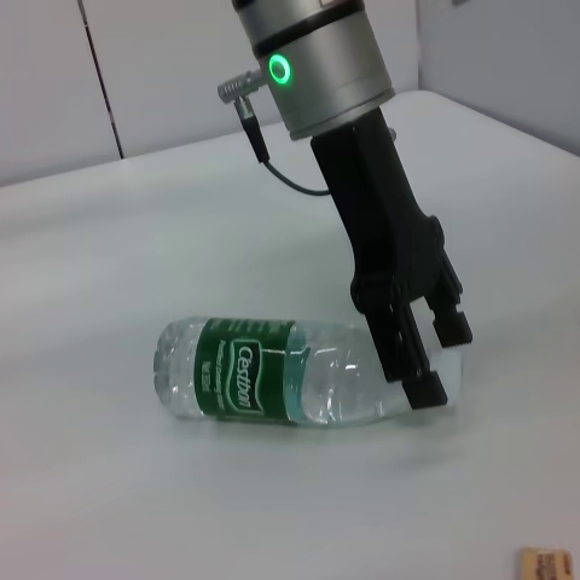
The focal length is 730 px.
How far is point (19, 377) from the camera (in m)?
0.515
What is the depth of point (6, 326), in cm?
57.8
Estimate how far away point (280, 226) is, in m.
0.678
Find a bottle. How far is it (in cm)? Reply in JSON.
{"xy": [277, 371], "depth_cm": 41.1}
